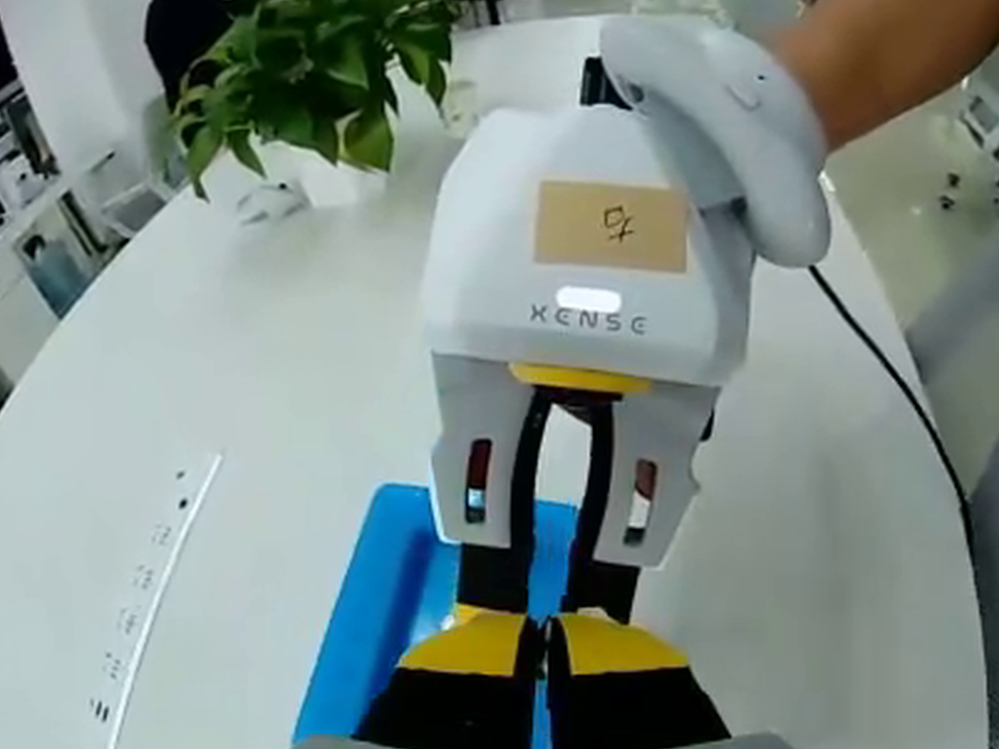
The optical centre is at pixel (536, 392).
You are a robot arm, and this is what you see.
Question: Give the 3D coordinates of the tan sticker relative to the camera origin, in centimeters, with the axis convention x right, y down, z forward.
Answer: (0.9, -2.7, 8.5)

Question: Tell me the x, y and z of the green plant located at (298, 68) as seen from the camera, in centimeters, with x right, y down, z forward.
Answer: (-24.8, -32.1, 42.8)

